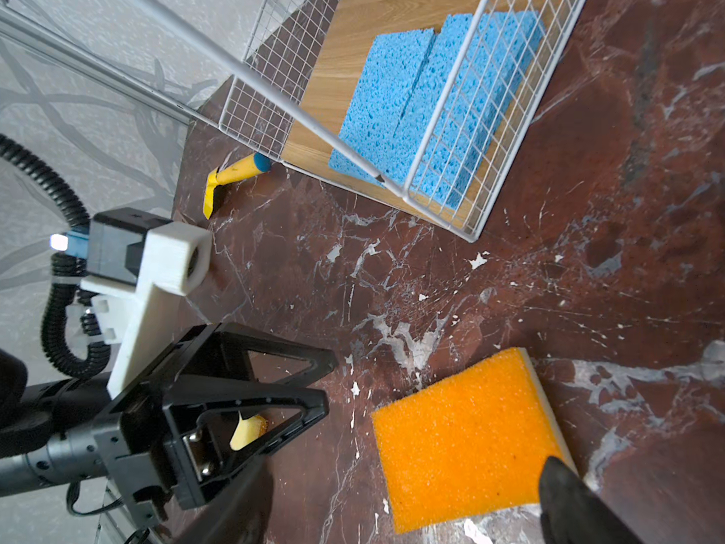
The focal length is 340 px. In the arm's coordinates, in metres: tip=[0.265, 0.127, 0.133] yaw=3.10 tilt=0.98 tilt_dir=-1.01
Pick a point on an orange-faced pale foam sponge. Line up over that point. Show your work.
Orange-faced pale foam sponge: pixel (469, 439)
Where the gripper would land: (530, 431)
Error right in the picture: about -0.036 m
Error up in the picture: about -0.006 m
Picture right, in the arm's axes = (cos(yaw), sin(yaw)) = (cos(3.10), sin(3.10)) = (-0.999, 0.042)
Picture up, in the arm's axes = (-sin(yaw), cos(yaw)) = (-0.042, -0.999)
Move = error right * picture right + error up * picture up = -0.036 * (-0.999, 0.042) + (-0.006) * (-0.042, -0.999) = (0.036, 0.004) m
Goal = tip + move = (0.265, 0.127) + (0.036, 0.004) = (0.301, 0.131) m
Distance to move = sqrt(0.036^2 + 0.004^2) = 0.036 m
Already lined up (within 0.02 m)? 0.036 >= 0.02, so no
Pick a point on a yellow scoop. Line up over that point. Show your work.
Yellow scoop: pixel (252, 165)
Where the gripper would land: (530, 431)
Error right in the picture: about -0.328 m
Error up in the picture: about 0.279 m
Picture right, in the arm's axes = (cos(yaw), sin(yaw)) = (cos(3.10), sin(3.10)) = (-0.999, 0.042)
Picture up, in the arm's axes = (-sin(yaw), cos(yaw)) = (-0.042, -0.999)
Move = error right * picture right + error up * picture up = -0.328 * (-0.999, 0.042) + 0.279 * (-0.042, -0.999) = (0.316, -0.292) m
Goal = tip + move = (0.265, 0.127) + (0.316, -0.292) = (0.581, -0.165) m
Distance to move = sqrt(0.316^2 + (-0.292)^2) = 0.430 m
Already lined up (within 0.02 m)? 0.430 >= 0.02, so no
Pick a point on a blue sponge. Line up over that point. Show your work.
Blue sponge: pixel (399, 51)
Where the gripper would land: (530, 431)
Error right in the picture: about -0.077 m
Error up in the picture: about 0.275 m
Picture right, in the arm's axes = (cos(yaw), sin(yaw)) = (cos(3.10), sin(3.10)) = (-0.999, 0.042)
Picture up, in the arm's axes = (-sin(yaw), cos(yaw)) = (-0.042, -0.999)
Move = error right * picture right + error up * picture up = -0.077 * (-0.999, 0.042) + 0.275 * (-0.042, -0.999) = (0.065, -0.278) m
Goal = tip + move = (0.265, 0.127) + (0.065, -0.278) = (0.330, -0.151) m
Distance to move = sqrt(0.065^2 + (-0.278)^2) = 0.285 m
Already lined up (within 0.02 m)? 0.285 >= 0.02, so no
